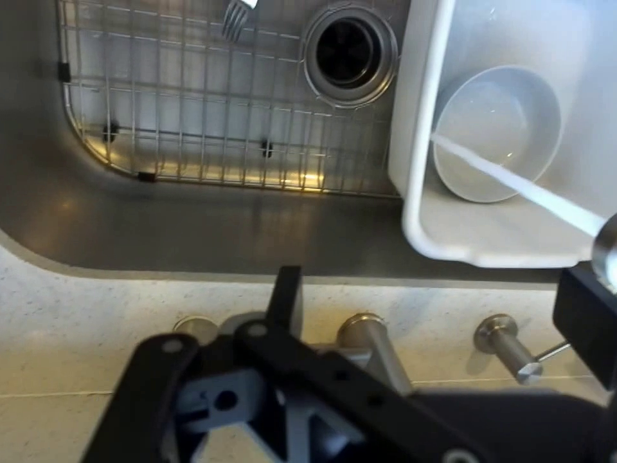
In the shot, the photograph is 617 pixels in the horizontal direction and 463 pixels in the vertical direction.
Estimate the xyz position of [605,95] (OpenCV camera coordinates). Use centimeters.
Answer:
(38.6, -17.7, 59.1)

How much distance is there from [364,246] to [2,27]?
0.41m

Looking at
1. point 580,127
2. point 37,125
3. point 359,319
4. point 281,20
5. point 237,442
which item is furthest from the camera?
point 580,127

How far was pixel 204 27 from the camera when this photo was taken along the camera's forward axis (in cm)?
56.7

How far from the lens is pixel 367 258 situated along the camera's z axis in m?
0.53

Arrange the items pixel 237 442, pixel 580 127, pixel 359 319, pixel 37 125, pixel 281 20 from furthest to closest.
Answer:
pixel 580 127, pixel 281 20, pixel 37 125, pixel 359 319, pixel 237 442

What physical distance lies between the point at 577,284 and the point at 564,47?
59.1 centimetres

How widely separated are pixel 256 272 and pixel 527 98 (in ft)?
1.39

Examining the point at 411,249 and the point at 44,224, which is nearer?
the point at 44,224

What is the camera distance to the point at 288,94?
61.8cm

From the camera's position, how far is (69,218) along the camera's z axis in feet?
1.63

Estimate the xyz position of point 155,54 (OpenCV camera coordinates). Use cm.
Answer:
(-18.0, -20.9, 57.1)

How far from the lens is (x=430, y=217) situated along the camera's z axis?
0.55 metres

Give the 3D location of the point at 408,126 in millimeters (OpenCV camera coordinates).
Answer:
(114, -119, 530)

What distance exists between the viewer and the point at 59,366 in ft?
1.50

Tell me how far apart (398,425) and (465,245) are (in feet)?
1.55

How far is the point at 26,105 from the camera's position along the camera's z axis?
49.4cm

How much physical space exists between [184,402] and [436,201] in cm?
53.9

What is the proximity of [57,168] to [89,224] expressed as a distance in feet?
0.29

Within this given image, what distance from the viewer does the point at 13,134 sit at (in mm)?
469

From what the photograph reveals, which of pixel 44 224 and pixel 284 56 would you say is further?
pixel 284 56

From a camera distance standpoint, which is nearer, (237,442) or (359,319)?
(237,442)

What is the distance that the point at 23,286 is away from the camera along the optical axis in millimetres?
417
